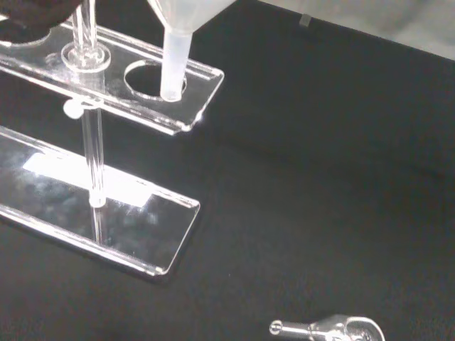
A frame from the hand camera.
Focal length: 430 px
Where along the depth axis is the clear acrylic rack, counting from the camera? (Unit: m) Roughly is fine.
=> 0.45
